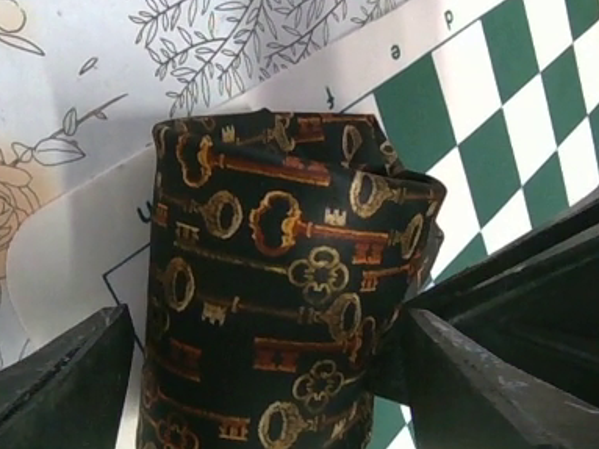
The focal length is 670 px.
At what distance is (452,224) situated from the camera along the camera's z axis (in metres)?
0.258

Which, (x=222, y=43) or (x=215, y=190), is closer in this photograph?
(x=215, y=190)

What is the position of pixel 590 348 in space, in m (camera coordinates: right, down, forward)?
(0.062, 0.027, 0.145)

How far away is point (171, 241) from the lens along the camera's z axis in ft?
0.430

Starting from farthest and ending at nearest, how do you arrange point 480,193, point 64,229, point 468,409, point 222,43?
point 480,193
point 222,43
point 64,229
point 468,409

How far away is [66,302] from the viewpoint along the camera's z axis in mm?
152

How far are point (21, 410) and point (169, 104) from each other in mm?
101

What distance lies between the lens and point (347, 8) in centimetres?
21.6

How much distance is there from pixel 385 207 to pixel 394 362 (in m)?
0.044

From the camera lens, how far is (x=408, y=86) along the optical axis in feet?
0.779

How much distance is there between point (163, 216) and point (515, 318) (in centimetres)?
8.0

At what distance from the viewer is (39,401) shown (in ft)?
0.296

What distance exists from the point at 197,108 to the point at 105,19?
0.032 metres

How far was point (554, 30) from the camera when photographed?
31.2 cm

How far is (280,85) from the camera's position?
0.642 ft

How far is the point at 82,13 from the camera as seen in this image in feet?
0.503

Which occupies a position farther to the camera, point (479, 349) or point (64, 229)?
point (64, 229)

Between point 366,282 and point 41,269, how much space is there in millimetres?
72

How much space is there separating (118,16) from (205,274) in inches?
2.83

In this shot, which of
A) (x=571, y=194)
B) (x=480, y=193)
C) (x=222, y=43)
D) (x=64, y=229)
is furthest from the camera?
(x=571, y=194)

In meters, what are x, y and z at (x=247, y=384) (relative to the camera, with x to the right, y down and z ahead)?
(-0.010, 0.031, 0.130)

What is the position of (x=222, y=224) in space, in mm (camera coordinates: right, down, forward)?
(-14, 0, 124)
